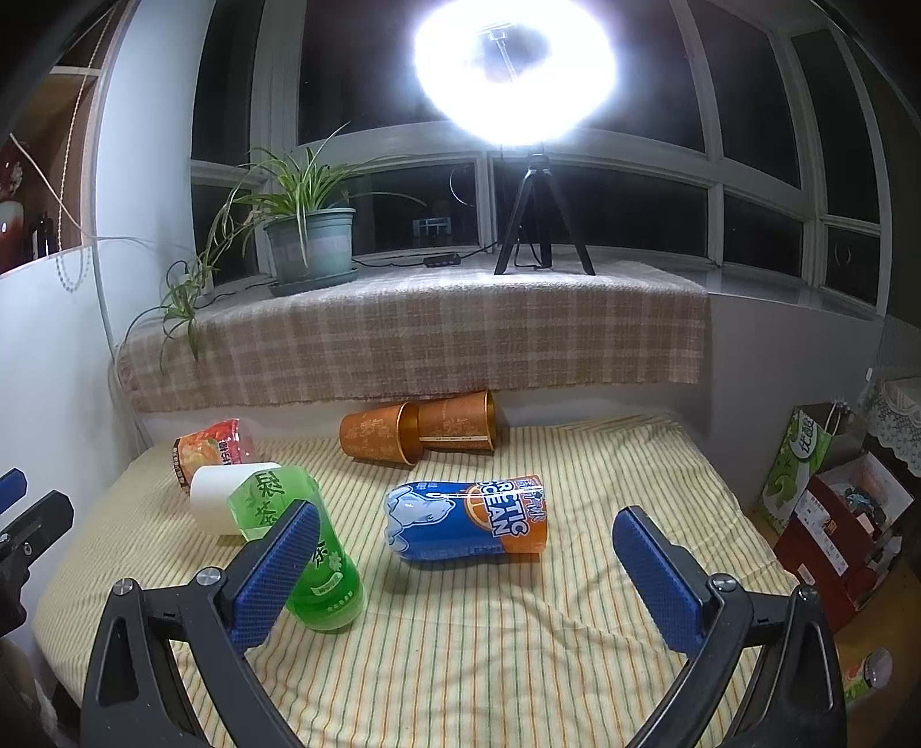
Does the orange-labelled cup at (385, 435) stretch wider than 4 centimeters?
yep
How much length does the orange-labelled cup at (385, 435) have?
approximately 9.3 centimeters
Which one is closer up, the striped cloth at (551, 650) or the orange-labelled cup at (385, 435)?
the striped cloth
